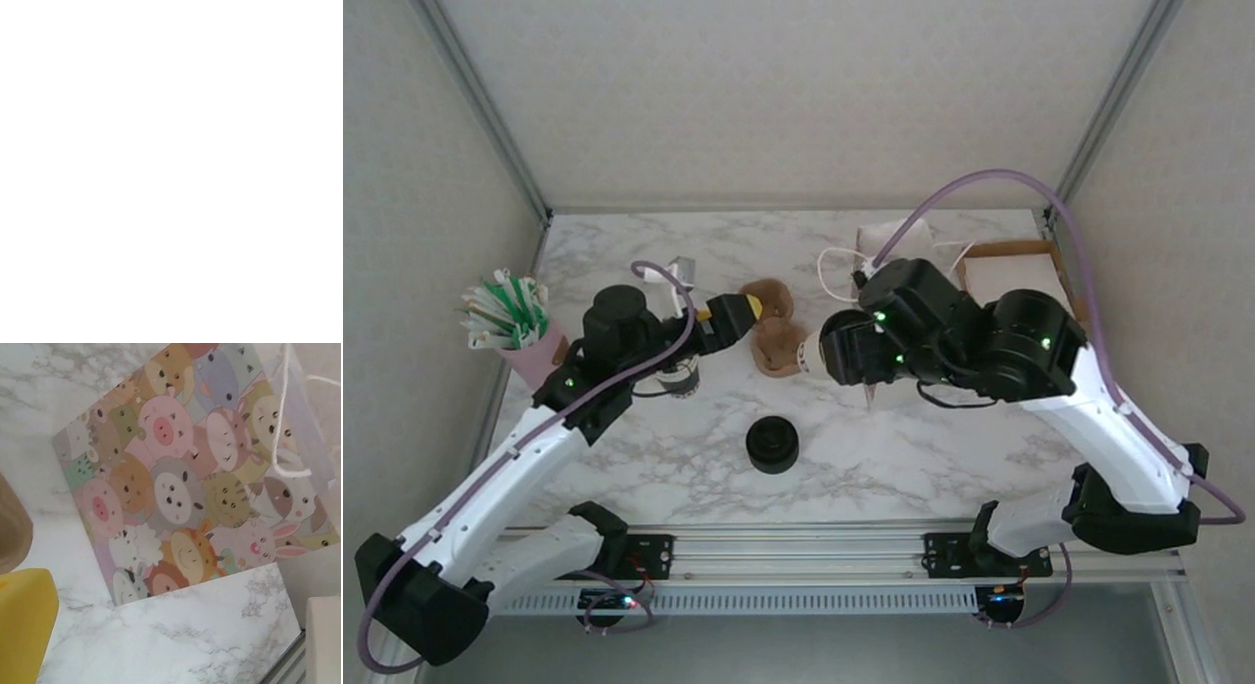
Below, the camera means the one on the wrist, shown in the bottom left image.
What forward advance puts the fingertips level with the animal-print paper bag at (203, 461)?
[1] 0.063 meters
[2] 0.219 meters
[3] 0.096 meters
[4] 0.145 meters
2
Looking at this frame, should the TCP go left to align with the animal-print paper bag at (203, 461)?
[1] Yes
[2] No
1
